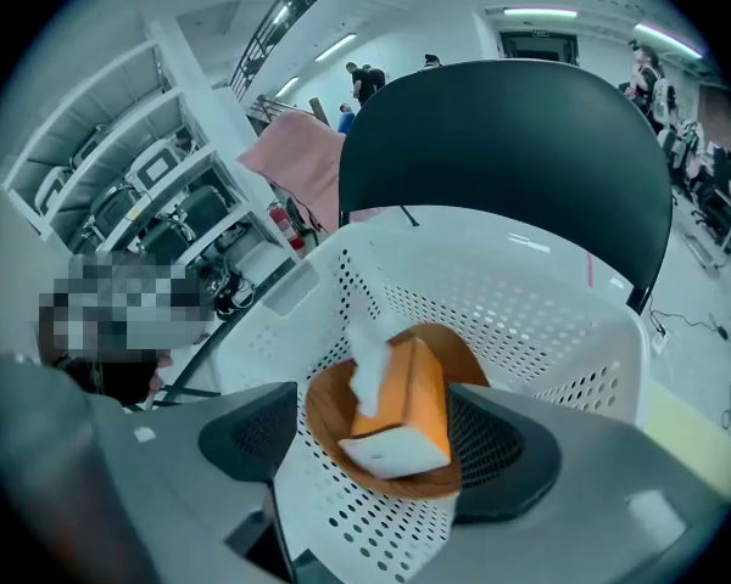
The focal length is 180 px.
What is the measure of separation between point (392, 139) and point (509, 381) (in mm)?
391

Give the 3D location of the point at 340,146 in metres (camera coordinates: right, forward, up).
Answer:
(-0.098, 0.594, 0.556)

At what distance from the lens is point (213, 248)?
4.906ft

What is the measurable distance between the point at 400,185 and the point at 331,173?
61.0 centimetres

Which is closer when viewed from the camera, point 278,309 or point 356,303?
point 278,309

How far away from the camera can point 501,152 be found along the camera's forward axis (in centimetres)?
13.2

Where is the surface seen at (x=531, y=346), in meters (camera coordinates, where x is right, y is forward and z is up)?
(0.190, 0.162, -0.062)

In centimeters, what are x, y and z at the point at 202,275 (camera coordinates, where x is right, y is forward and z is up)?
(-114.8, 105.8, 11.7)

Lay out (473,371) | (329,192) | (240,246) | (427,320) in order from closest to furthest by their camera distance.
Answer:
(473,371) → (427,320) → (329,192) → (240,246)

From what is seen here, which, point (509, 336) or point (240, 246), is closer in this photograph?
point (509, 336)

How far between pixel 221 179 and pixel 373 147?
1664 mm

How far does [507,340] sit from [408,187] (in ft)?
0.761

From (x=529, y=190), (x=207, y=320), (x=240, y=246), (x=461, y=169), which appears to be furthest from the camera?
(x=240, y=246)

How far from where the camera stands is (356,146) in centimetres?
23.4

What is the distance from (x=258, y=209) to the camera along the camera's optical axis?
3.451 ft

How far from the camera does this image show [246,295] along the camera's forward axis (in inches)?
44.63

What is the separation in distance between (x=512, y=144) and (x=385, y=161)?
15.7cm

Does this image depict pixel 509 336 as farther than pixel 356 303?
No

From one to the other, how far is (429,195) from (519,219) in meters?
0.110

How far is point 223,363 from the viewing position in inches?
6.77

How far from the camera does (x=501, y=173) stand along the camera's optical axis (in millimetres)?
142

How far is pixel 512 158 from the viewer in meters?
0.127

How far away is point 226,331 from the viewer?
1209mm
